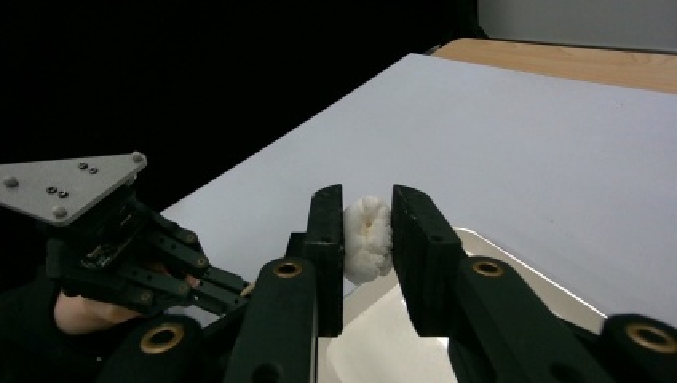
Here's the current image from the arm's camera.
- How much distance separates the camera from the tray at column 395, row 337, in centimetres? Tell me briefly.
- The depth of the tray at column 395, row 337 is 23.0 centimetres.
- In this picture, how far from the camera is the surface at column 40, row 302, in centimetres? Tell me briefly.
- The depth of the surface at column 40, row 302 is 24.1 centimetres.
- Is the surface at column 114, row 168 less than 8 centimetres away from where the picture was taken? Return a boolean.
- false
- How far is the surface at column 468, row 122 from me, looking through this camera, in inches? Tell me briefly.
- The depth of the surface at column 468, row 122 is 15.0 inches.
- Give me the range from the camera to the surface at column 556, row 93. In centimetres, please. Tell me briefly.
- From the viewpoint of this photo, the surface at column 556, row 93 is 36.1 centimetres away.
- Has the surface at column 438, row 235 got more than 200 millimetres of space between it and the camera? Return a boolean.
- false
